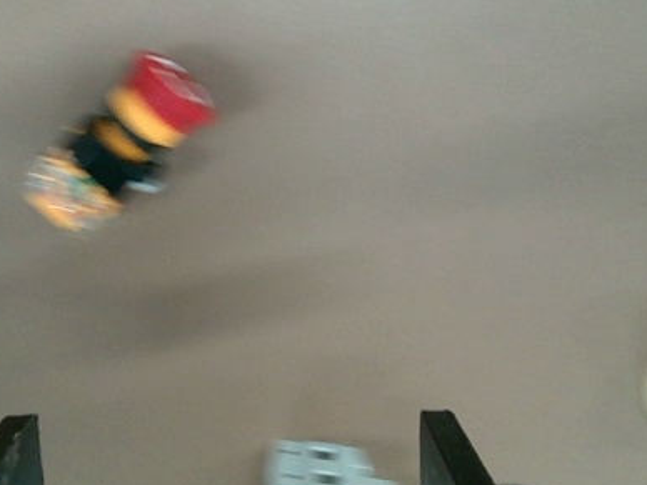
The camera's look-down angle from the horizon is 68 deg.
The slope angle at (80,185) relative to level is 3 deg.
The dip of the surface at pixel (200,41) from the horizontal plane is 0 deg.
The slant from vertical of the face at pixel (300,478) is 4 deg.
